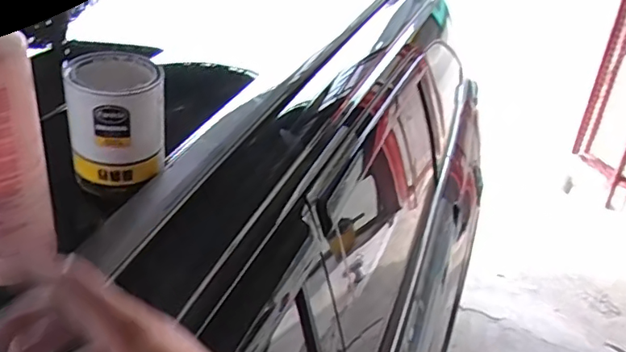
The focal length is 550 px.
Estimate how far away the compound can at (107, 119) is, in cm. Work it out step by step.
Opposite edges: (113, 51), (113, 187)
True size ≈ 14.9 cm
Size in pixels = 187 - 51 = 136 px
Distance = focal length × true size / size in pixels = 550 × 14.9 / 136 = 60.3 cm
